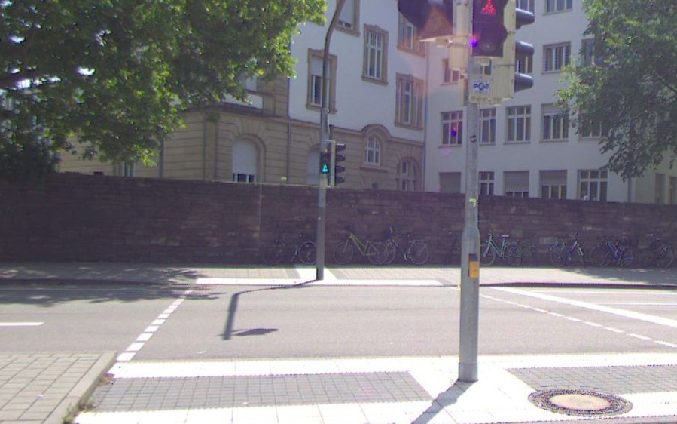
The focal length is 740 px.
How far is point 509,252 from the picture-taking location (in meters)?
24.4

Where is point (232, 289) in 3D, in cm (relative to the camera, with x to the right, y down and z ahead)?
(-206, 148, 1508)

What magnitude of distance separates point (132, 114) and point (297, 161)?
48.9 feet

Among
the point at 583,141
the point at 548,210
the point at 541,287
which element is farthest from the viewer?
the point at 583,141

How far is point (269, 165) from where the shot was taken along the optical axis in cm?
3704

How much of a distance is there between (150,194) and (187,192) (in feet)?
3.22

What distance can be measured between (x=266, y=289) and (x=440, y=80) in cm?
3152

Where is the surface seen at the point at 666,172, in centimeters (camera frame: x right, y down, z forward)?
(1835, -216, 3975)

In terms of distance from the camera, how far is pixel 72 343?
26.1 feet

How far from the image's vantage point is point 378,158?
42.7 metres

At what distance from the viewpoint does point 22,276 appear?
17.3 metres

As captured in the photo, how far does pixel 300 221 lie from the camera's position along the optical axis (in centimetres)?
2271

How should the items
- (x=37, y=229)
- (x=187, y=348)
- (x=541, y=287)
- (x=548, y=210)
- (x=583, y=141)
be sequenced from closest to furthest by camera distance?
(x=187, y=348), (x=541, y=287), (x=37, y=229), (x=548, y=210), (x=583, y=141)

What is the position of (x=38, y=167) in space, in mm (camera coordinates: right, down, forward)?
(-7832, -1120, 20831)

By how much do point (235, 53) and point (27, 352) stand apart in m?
13.6

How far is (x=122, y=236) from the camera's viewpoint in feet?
70.5

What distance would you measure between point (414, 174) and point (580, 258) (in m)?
20.7

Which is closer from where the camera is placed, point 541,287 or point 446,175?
point 541,287

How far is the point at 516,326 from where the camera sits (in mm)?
9334

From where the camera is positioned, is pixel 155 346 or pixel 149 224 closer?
pixel 155 346

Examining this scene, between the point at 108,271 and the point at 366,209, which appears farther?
the point at 366,209

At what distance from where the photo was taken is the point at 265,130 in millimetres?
36837

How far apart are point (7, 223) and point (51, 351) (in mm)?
15314
